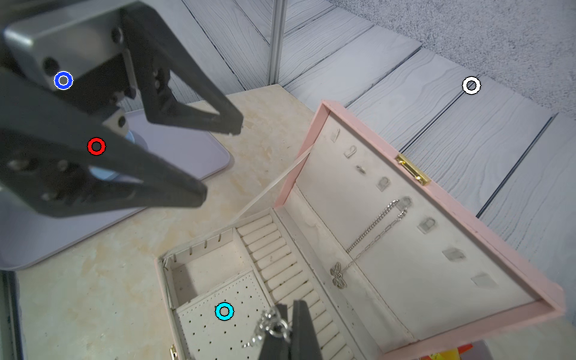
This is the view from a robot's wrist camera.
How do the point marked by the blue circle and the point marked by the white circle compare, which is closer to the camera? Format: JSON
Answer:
{"value": "point marked by the blue circle"}
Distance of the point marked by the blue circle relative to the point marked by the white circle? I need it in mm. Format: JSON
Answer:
{"value_mm": 567}
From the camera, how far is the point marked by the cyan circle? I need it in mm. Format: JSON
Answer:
{"value_mm": 234}
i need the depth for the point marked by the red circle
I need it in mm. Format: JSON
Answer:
{"value_mm": 77}
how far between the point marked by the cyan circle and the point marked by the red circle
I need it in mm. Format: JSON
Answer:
{"value_mm": 215}
